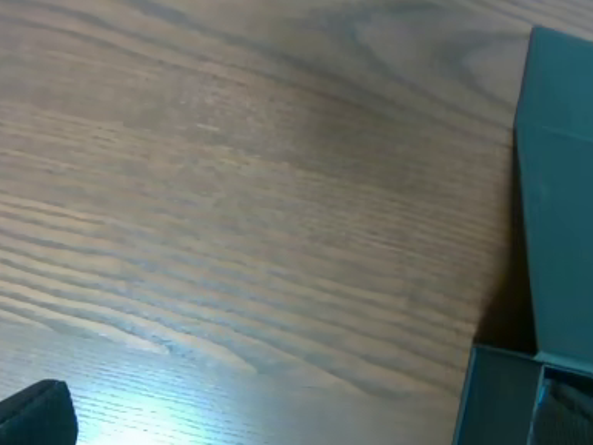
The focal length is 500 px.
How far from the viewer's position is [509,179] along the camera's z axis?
36.0cm

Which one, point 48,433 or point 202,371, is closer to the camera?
point 48,433

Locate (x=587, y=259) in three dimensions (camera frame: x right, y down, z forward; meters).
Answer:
(0.181, 0.023, 0.307)

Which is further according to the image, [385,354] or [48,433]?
[385,354]

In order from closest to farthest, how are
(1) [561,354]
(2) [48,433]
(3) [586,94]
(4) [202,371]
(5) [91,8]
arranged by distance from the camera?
(2) [48,433] → (1) [561,354] → (4) [202,371] → (5) [91,8] → (3) [586,94]

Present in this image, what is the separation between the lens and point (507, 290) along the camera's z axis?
351mm

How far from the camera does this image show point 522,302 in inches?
13.84

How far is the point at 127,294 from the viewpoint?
0.329 m

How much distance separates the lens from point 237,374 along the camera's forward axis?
0.330 metres

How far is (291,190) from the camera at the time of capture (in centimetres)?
34.6

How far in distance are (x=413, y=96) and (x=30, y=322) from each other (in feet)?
0.994

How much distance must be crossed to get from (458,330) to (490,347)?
2.6 centimetres

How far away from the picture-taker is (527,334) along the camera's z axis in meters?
0.349

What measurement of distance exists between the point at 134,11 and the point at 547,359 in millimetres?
343

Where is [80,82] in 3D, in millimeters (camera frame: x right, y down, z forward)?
(-147, -96, 343)

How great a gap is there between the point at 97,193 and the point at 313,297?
16.1 cm

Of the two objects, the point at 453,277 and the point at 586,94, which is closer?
the point at 453,277

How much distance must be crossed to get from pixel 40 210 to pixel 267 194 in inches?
5.90

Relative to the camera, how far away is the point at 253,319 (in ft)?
1.097

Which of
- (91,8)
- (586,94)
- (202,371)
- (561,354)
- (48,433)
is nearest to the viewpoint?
(48,433)

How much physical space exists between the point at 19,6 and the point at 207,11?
0.128m

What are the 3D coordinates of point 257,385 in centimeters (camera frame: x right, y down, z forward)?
(-2.6, 10.8, 33.0)

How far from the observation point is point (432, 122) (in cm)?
36.0
